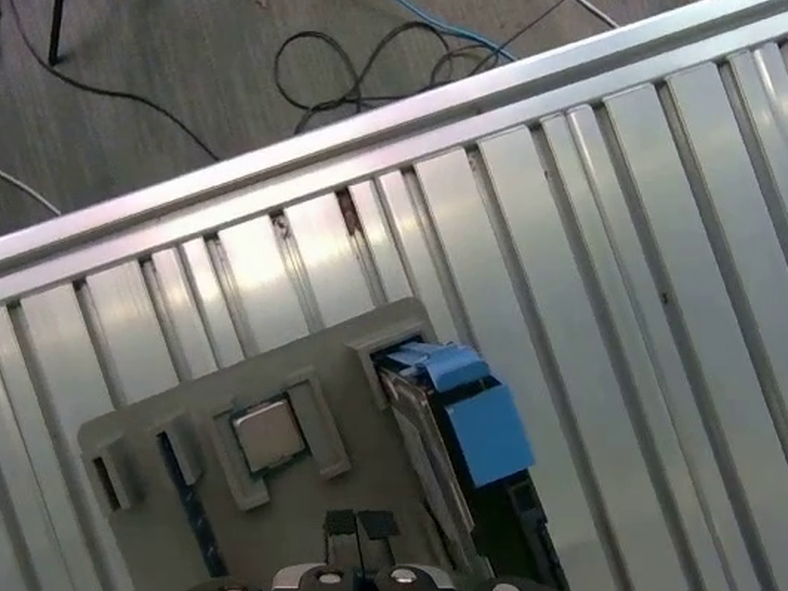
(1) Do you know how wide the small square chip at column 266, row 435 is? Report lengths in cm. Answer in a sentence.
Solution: The breadth of the small square chip at column 266, row 435 is about 3.2 centimetres.
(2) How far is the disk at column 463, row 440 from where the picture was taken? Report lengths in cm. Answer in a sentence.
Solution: The range from the camera to the disk at column 463, row 440 is 17.7 centimetres.
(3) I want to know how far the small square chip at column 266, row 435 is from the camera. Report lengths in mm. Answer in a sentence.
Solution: The camera is separated from the small square chip at column 266, row 435 by 317 millimetres.
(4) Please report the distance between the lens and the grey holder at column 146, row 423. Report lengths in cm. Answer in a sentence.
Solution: From the lens, the grey holder at column 146, row 423 is about 32.5 centimetres away.
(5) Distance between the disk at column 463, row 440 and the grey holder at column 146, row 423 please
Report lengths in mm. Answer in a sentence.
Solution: The direct distance between the disk at column 463, row 440 and the grey holder at column 146, row 423 works out to 205 millimetres.
